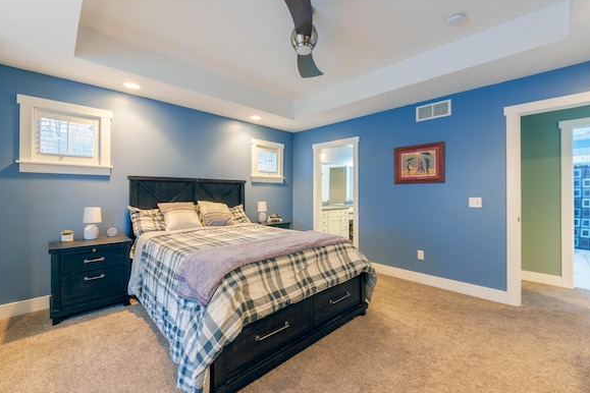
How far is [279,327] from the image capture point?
190 cm

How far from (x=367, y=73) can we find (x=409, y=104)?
814 millimetres

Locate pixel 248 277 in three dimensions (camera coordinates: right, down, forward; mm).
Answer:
(-328, 559, 1787)

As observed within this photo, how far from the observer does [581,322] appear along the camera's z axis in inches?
103

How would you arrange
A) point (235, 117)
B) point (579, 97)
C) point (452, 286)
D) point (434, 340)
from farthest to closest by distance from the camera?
point (235, 117) → point (452, 286) → point (579, 97) → point (434, 340)

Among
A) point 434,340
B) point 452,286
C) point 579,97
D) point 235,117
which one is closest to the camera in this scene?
point 434,340

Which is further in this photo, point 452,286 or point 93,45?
point 452,286

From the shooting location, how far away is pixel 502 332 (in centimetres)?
242

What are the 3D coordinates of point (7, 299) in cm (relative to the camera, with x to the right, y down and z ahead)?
(-290, 104, 252)

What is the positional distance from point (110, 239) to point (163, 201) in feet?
2.80

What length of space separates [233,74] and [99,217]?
241 cm

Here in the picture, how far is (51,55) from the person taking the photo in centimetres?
236

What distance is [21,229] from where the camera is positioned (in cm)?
260

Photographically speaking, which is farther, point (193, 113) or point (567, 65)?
point (193, 113)

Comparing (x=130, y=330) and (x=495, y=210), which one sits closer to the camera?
(x=130, y=330)

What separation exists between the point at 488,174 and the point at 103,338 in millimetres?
4362

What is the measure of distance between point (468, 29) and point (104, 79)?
12.7 ft

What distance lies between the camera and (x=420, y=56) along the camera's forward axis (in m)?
3.02

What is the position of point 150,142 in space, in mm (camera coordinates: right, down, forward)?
(-1978, -744, 3466)

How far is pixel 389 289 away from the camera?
3450 mm

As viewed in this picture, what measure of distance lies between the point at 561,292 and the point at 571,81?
2.53 m

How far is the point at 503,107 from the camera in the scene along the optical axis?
309cm

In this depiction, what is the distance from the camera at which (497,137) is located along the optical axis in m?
3.13
